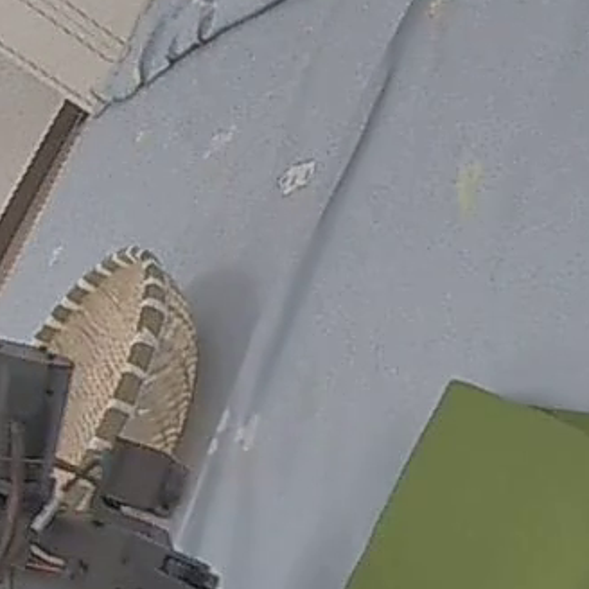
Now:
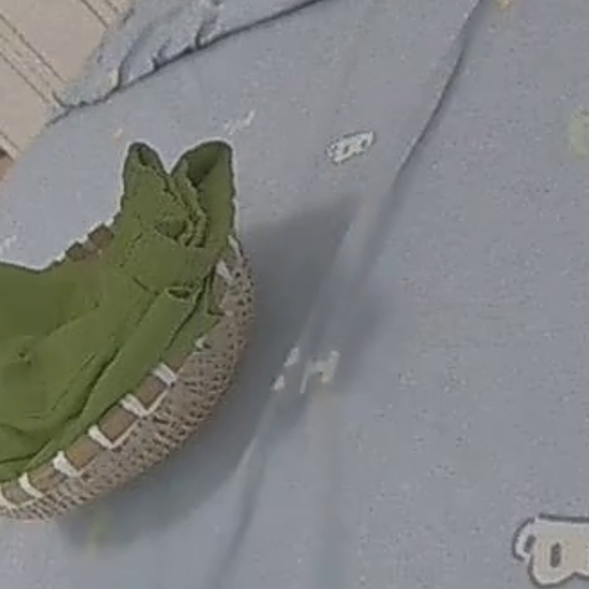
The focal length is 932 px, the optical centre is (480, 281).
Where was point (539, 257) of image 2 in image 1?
[414, 330]
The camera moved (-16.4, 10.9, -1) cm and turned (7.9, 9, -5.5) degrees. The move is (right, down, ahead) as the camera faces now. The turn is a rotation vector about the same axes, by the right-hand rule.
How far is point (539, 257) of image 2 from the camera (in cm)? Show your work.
In image 1: (414, 330)
Lens distortion: small
Corrected for the turn = (414, 330) rotated by (-7.9, -9, 5.5) degrees = (251, 449)
Shift in x = 251 − 539 = -288 px
Pixels from centre = 251 − 480 = -229 px
Depth = (focal length × move right − pixels from centre × move ahead) ÷ shift = (932 × (-16.4) − (-229) × (-1)) ÷ (-288) = (-15284.8 − 229) ÷ (-288) = -15513.8 ÷ (-288) = 53.9 cm
